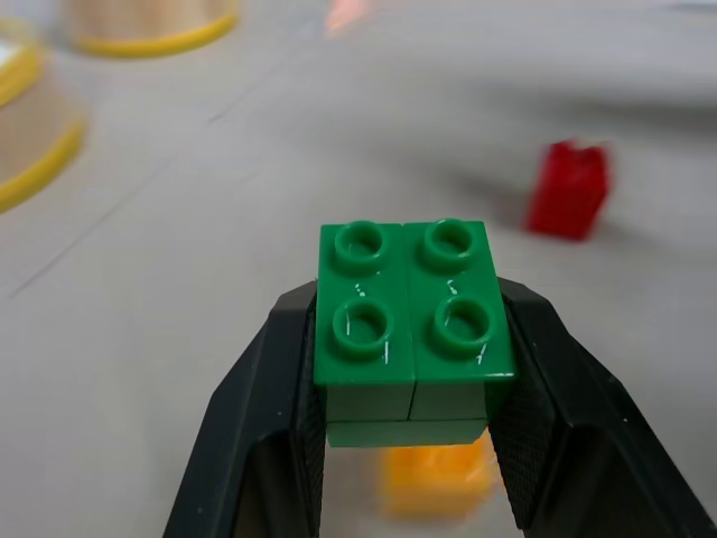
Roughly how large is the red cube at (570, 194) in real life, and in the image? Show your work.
True size ≈ 4.4 cm
Endpoints: (560, 236), (582, 149)
Size in the image = sqrt((582 - 560)^2 + (236 - 149)^2) = 90 px
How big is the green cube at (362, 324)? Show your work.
True size ≈ 3.6 cm
Endpoints: (359, 221), (366, 420)
Size in the image = sqrt((366 - 359)^2 + (420 - 221)^2) = 199 px
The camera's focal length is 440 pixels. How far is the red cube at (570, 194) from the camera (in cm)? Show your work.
Depth = focal length * true size / size in the image = 440 * 4.4 / 90 = 21.5 cm
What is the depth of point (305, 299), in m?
0.081
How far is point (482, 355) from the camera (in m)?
0.069
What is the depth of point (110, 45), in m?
0.370
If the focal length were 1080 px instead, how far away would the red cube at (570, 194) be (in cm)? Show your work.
Depth = focal length * true size / size in the image = 1080 * 4.4 / 90 = 52.8 cm
